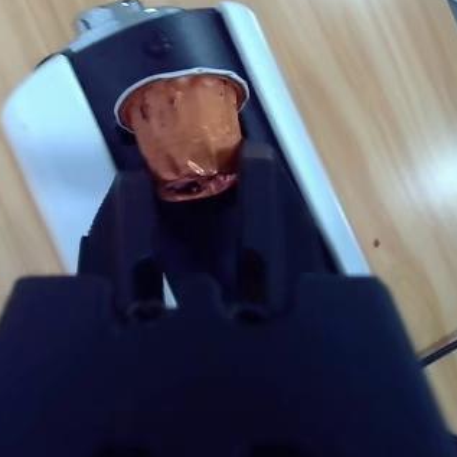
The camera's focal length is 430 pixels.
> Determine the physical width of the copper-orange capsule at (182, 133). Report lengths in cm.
Around 2.8 centimetres
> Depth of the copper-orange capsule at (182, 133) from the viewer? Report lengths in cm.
Around 10.9 centimetres
